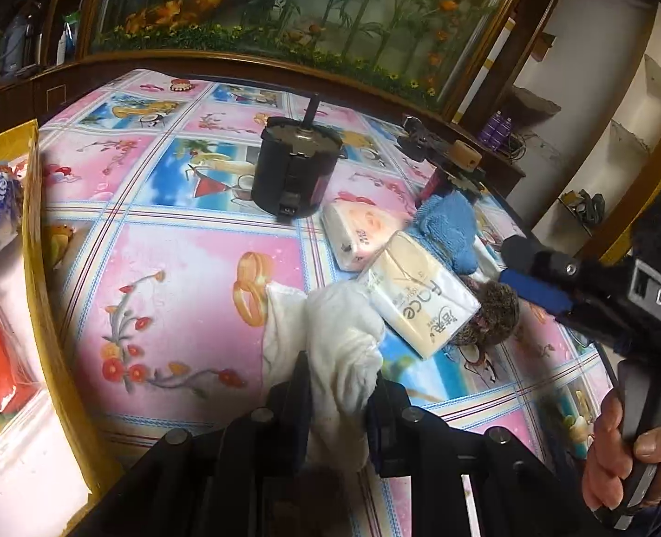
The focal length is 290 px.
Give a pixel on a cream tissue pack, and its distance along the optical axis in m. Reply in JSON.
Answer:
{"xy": [418, 294], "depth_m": 0.158}

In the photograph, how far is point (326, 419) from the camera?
9.5cm

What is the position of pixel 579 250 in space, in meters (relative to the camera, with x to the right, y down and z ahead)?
(1.165, -0.107, 0.956)

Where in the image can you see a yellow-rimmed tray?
(43, 306)

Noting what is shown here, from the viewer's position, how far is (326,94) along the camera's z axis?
1.094 m

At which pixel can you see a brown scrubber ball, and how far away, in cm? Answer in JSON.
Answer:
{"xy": [493, 313], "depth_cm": 16.1}

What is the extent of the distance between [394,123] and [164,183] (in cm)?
57.3

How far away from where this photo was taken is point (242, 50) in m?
0.916

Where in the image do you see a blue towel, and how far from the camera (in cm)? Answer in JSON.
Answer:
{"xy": [449, 224], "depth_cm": 16.6}

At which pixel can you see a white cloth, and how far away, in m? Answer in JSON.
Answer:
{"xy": [332, 329], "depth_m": 0.102}

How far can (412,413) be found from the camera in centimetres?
7.6

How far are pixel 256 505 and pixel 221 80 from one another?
641 millimetres

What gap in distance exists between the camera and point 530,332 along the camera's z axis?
0.233 metres

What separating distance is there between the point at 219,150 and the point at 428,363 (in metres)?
0.268

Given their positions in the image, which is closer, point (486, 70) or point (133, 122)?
point (133, 122)

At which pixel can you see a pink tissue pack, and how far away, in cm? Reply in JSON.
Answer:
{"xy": [360, 232], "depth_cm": 18.9}

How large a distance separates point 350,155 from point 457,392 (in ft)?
0.998

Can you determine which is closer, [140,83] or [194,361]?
[194,361]

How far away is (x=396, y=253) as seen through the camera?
0.162m

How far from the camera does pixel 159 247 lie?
0.512 feet

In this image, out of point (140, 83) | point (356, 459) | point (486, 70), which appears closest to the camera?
point (356, 459)

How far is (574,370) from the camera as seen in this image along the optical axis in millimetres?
219

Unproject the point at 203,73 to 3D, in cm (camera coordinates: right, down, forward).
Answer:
(-52.9, -81.9, 89.5)
